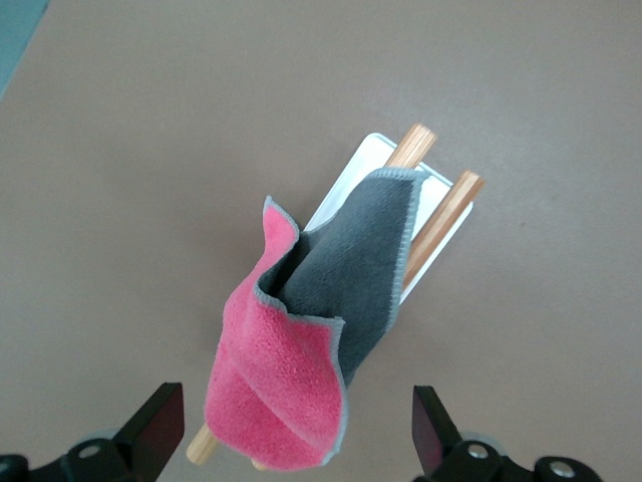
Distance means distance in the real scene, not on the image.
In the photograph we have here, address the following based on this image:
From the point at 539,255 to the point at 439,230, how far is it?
14.7 cm

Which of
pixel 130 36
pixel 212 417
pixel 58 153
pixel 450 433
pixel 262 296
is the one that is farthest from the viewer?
pixel 58 153

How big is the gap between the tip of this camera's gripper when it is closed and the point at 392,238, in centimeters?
9.1

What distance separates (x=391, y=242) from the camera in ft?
0.678

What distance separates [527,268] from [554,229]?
0.038 metres

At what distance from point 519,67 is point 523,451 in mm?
329

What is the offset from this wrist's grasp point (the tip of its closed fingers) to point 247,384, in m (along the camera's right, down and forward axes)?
(-0.033, 0.016, 0.055)

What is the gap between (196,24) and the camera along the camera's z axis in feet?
1.088

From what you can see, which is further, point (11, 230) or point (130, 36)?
point (11, 230)

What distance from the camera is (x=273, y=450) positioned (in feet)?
0.792

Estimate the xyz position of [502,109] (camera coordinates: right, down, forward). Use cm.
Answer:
(14.3, -10.9, 31.1)

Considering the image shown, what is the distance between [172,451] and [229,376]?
0.277ft

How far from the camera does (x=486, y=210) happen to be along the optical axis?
32.3 cm

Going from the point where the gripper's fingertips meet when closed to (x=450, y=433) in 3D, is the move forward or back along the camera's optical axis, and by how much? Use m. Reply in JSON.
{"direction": "back", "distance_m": 0.049}

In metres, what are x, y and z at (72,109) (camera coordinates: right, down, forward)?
(-0.233, -0.125, 0.356)

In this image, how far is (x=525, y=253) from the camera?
323 millimetres

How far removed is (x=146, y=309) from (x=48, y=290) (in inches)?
4.20

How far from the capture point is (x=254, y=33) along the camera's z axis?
1.072 feet

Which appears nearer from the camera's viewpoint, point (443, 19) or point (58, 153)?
point (443, 19)

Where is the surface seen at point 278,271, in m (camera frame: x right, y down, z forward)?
(-0.026, 0.015, 0.224)

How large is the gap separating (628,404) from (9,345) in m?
0.592

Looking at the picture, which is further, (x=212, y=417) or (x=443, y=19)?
(x=443, y=19)

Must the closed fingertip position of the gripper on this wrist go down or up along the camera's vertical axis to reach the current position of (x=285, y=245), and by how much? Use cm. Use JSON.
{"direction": "up", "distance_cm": 6.2}

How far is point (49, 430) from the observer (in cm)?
40.9

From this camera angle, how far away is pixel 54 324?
0.390m

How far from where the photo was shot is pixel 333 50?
0.320m

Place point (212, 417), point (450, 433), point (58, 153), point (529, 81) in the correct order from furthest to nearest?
1. point (58, 153)
2. point (529, 81)
3. point (212, 417)
4. point (450, 433)
